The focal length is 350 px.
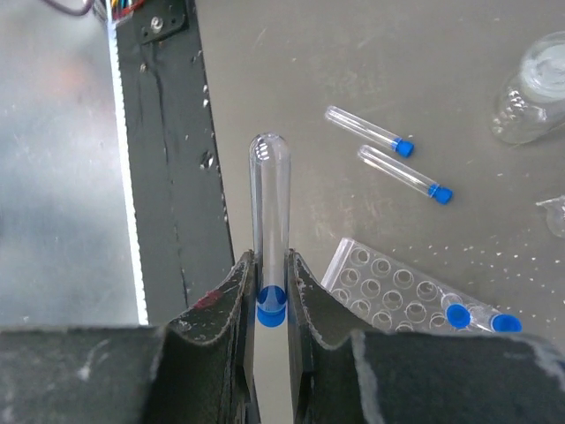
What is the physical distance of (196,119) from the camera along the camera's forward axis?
1.259 ft

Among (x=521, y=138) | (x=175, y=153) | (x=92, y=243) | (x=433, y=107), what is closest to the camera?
(x=521, y=138)

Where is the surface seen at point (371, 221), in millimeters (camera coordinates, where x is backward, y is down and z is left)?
(-312, 6, -80)

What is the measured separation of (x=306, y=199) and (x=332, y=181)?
0.030m

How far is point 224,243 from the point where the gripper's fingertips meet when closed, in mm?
218

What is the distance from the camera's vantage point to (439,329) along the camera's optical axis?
0.281 m

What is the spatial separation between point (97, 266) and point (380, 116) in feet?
1.182

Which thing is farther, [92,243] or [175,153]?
[92,243]

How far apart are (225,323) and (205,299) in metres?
0.020

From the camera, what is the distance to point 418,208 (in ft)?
0.980

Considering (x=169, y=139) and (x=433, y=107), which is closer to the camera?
(x=433, y=107)

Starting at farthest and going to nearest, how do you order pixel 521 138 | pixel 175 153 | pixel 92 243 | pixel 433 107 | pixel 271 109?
1. pixel 92 243
2. pixel 175 153
3. pixel 271 109
4. pixel 433 107
5. pixel 521 138

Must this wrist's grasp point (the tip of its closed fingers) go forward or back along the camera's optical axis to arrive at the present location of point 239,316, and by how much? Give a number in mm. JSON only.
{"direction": "back", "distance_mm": 64}

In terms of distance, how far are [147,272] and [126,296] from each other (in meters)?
0.041

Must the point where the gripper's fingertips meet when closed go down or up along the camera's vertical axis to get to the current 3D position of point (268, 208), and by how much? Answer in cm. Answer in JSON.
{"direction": "up", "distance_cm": 2.2}

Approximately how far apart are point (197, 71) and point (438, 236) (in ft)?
1.005

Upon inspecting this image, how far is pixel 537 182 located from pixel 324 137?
0.589 feet

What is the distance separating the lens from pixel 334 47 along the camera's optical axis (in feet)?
1.106

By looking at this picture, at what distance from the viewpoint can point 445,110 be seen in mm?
298

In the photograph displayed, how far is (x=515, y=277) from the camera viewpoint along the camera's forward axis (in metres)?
0.270

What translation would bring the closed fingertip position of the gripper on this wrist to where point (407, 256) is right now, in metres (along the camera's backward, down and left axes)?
(-0.150, 0.016, -0.112)

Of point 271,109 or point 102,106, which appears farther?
point 102,106

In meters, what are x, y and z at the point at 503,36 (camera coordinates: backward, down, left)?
(-0.286, -0.149, -0.185)

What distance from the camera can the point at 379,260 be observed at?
30.3 cm

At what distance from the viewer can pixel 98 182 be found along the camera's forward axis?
423mm

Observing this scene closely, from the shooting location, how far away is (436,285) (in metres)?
0.288

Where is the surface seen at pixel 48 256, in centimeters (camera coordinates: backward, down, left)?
(-44.3, 5.4, 30.3)
